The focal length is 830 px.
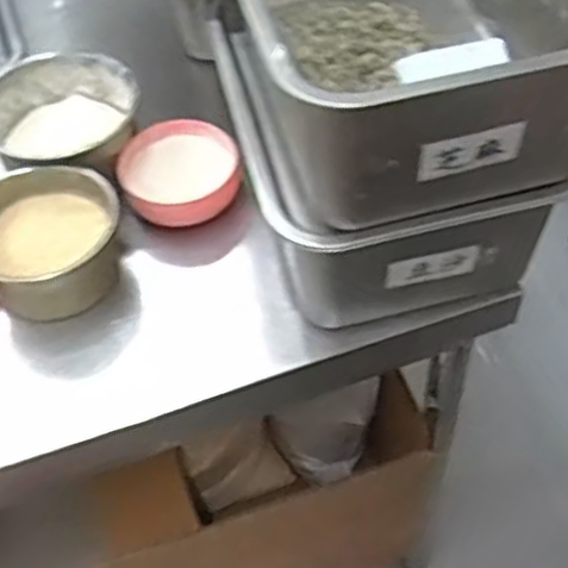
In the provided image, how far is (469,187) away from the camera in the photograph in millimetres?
595

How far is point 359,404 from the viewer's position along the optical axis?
43.50 inches

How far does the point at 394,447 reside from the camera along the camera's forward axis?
4.154 feet

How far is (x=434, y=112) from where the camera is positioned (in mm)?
508

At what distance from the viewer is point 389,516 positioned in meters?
1.039

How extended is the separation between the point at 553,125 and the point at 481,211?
0.092 m

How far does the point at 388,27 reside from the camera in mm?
690

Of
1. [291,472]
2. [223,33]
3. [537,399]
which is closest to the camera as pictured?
[223,33]

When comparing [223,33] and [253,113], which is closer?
[253,113]

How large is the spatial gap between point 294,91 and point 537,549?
1.183 metres

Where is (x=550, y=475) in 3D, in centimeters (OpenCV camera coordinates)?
(48.8, 34.9, 153.0)

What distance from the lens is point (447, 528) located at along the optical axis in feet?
4.833

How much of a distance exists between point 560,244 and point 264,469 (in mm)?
881

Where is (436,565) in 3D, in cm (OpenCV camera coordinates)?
(26.2, 47.9, 145.6)

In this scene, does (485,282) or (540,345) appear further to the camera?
(540,345)

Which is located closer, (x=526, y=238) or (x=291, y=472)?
(x=526, y=238)

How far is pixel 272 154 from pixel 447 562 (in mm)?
1028

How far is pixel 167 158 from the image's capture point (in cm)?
82.0

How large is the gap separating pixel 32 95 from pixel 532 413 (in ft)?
3.795

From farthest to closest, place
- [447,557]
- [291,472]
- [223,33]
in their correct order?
[447,557] → [291,472] → [223,33]

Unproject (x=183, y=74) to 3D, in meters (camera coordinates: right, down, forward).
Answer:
(-0.123, -0.258, 1.008)

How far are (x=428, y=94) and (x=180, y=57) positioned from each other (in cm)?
59.1

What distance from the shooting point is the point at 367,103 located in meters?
0.478
